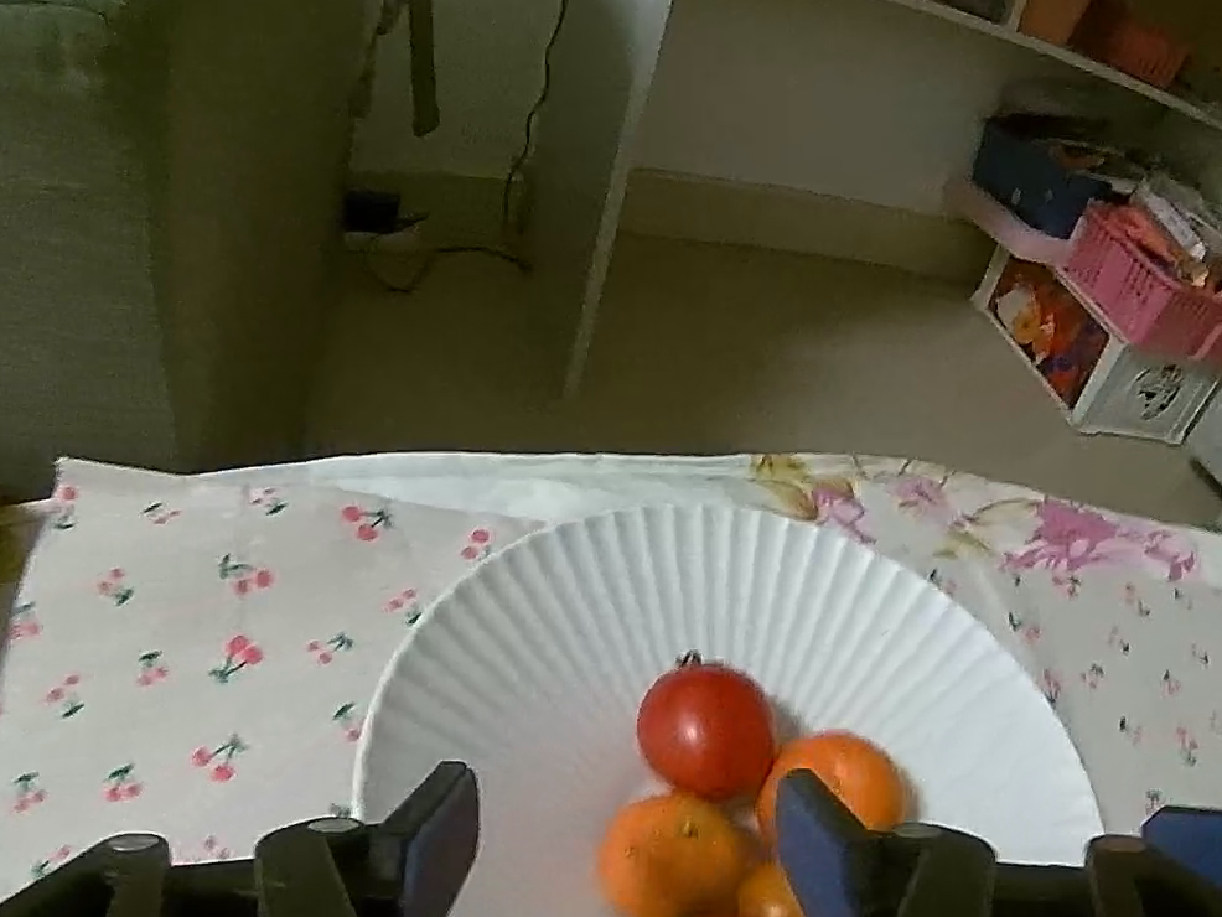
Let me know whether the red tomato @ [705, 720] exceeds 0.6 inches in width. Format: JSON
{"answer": true}

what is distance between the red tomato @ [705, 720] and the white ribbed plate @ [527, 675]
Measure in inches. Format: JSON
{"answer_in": 2.0}

